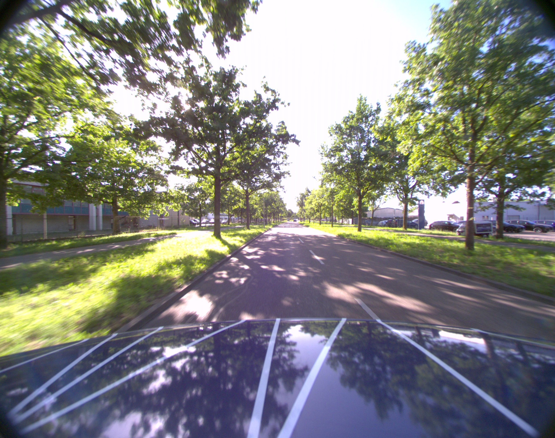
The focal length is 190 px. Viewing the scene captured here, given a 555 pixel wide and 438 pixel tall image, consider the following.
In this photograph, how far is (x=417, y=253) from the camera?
845cm

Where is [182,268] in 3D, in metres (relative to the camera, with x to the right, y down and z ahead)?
(-3.09, 1.51, 6.28)

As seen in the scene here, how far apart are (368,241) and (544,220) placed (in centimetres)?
4180

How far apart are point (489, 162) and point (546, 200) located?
5.50 m

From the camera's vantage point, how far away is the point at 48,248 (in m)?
9.38

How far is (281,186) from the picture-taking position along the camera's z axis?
2433 cm

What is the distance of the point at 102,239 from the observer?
14.3 metres

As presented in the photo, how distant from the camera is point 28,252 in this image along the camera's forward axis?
8896 millimetres

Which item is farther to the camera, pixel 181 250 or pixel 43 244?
pixel 43 244

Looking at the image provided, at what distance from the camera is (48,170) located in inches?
526

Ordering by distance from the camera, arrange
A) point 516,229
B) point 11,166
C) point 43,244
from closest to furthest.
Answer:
1. point 11,166
2. point 43,244
3. point 516,229

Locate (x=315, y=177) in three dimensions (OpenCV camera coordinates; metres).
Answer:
(4.17, -4.92, 21.92)

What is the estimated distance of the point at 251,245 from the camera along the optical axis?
12.6 m

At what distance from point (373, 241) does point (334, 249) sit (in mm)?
3578

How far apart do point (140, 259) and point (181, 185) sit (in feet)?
115

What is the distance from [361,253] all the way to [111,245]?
1392 centimetres

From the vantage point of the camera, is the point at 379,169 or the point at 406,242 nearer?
the point at 406,242

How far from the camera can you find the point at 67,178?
13.8 metres

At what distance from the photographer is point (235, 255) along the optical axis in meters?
8.93

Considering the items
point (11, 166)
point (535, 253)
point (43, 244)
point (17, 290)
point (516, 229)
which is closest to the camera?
point (17, 290)

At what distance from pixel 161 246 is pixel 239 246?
4164 mm

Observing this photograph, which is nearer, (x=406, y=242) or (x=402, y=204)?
(x=406, y=242)

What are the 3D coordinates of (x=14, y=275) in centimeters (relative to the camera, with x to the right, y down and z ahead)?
(-700, 143, 516)
